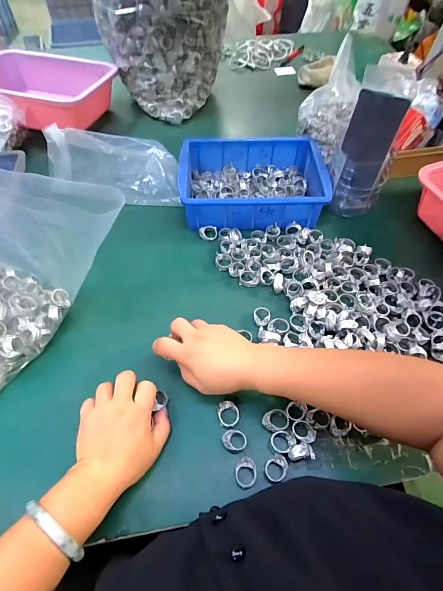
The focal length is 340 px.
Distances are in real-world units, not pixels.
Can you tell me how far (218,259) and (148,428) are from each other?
282 millimetres

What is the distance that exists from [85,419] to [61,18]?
8.926ft

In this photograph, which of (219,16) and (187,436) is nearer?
(187,436)

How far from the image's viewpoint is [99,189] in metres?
0.30

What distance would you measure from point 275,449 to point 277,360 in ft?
0.36

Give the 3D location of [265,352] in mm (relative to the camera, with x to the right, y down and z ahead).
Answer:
(47, 62, 360)

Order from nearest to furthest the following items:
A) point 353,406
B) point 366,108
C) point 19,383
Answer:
point 353,406
point 19,383
point 366,108

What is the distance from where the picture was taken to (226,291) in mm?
509

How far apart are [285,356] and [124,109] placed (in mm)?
741

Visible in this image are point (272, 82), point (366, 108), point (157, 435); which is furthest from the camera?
point (272, 82)

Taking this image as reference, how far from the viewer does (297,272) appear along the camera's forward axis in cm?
52.7

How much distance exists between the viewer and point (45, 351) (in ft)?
1.46

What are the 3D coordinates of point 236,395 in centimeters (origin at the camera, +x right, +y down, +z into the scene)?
(1.9, 12.6, 42.0)

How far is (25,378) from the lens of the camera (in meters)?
0.43

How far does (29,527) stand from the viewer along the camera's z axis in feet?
0.90

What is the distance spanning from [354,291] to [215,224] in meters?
0.24

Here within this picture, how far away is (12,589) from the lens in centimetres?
23.8

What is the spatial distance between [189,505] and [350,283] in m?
0.37

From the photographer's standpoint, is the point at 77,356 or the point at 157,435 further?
the point at 77,356

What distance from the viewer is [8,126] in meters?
0.62

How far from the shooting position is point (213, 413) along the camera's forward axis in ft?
1.32

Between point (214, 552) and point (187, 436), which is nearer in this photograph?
point (214, 552)

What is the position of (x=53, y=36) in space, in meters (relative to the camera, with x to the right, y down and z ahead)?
(-1.011, -1.552, 2.019)
